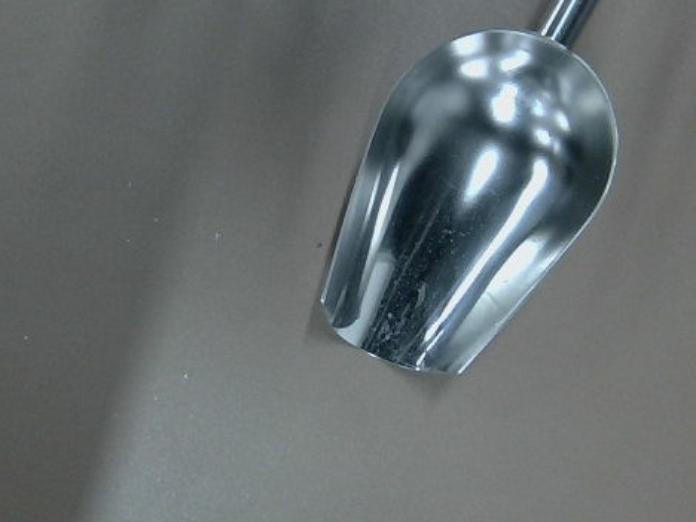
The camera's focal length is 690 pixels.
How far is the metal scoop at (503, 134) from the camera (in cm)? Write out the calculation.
Physical size: about 9.3 cm
Opposite edges: (395, 89), (609, 178)
Apparent size = sqrt((609 - 395)^2 + (178 - 89)^2) = 232 px
Distance from the camera = focal length * physical size / apparent size = 690 * 9.3 / 232 = 27.7 cm
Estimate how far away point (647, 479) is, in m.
0.330
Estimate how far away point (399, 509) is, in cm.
31.9
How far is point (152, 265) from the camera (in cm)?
30.1
